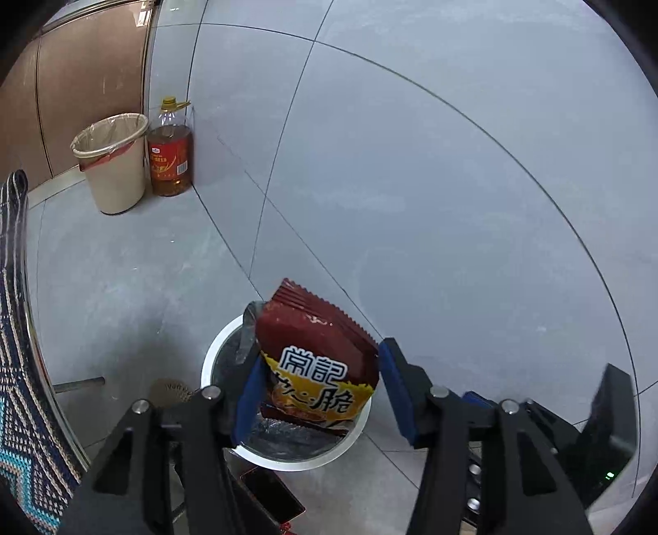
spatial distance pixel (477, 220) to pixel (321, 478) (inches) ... 22.5
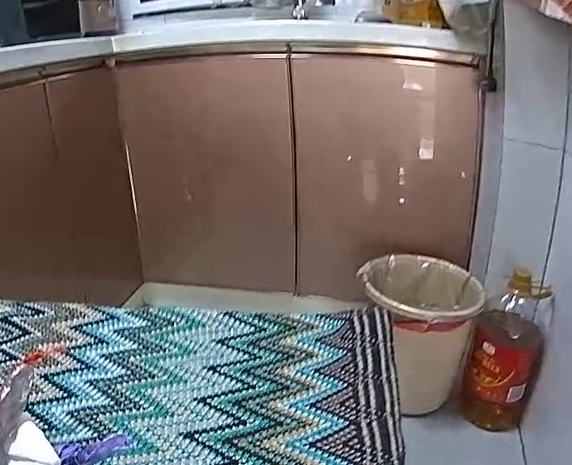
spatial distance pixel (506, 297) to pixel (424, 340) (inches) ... 8.3
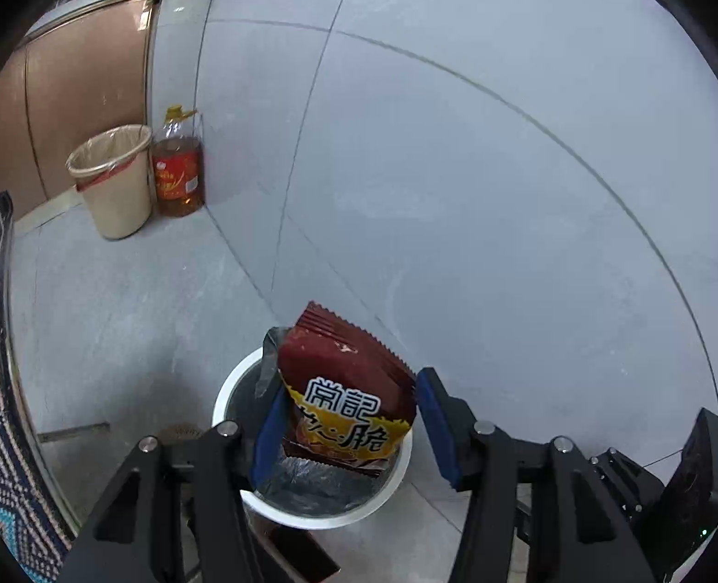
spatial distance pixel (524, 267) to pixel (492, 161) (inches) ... 3.4
